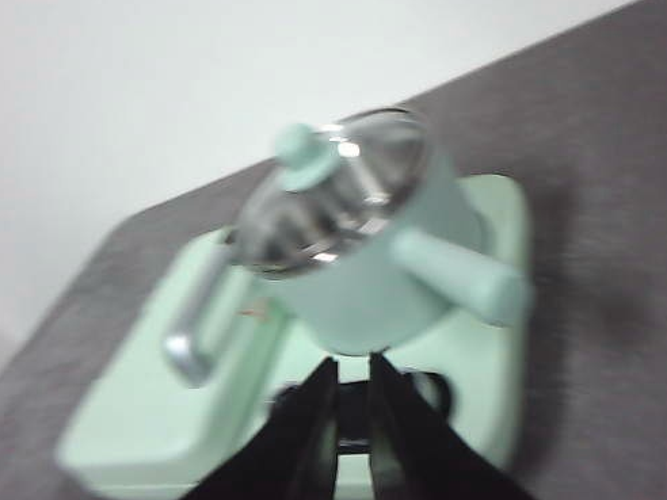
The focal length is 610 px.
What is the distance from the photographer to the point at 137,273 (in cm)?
90.2

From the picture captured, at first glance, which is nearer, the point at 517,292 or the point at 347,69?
the point at 517,292

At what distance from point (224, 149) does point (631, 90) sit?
61.3 cm

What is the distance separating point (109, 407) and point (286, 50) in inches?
20.54

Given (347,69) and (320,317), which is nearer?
(320,317)

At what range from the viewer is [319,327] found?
0.404 m

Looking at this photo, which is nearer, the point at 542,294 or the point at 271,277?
the point at 271,277

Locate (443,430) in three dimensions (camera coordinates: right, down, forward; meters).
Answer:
(0.016, 0.027, 0.091)

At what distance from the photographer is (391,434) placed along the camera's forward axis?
9.1 centimetres

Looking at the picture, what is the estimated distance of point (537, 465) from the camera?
1.126 feet

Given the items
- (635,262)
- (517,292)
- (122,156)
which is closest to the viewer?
(517,292)

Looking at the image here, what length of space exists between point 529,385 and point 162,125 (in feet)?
2.491

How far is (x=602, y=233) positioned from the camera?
1.430 ft

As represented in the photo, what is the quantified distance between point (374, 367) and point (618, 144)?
0.459 metres

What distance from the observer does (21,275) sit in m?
1.393

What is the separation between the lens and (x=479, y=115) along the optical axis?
662mm

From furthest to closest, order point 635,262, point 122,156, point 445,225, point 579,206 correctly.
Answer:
1. point 122,156
2. point 579,206
3. point 635,262
4. point 445,225

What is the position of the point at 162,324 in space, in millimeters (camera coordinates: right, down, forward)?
(-147, 64, 533)

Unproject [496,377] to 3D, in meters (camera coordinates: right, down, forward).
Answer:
(0.089, 0.069, 0.333)

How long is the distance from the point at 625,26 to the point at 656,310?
38.4cm

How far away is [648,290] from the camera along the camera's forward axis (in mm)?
380

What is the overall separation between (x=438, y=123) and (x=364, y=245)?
0.394 meters

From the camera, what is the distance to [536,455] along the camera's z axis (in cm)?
34.8
